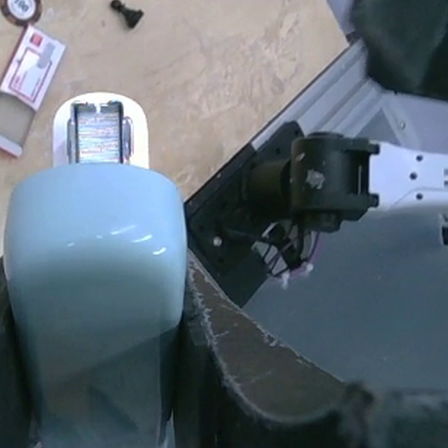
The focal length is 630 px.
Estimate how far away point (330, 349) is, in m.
0.711
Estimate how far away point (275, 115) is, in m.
0.724
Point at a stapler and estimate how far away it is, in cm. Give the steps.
Position in the image: (95, 248)
Opposite edges: (9, 293), (182, 293)
Apparent size = 182 - 9 = 173 px
Physical size ≈ 2.7 cm
Distance = focal length × physical size / apparent size = 630 × 2.7 / 173 = 9.8 cm
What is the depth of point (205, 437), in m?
0.044
